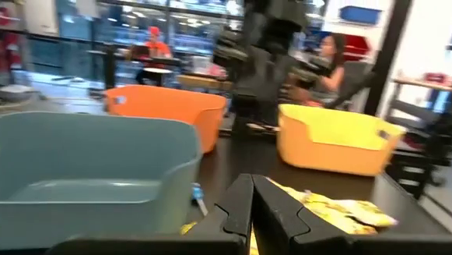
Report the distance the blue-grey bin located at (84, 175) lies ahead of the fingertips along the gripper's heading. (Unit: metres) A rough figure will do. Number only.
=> 0.27
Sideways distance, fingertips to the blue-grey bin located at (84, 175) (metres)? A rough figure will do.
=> 0.25 to the left
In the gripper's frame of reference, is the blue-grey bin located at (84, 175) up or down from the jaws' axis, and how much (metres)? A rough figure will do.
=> 0.14 down
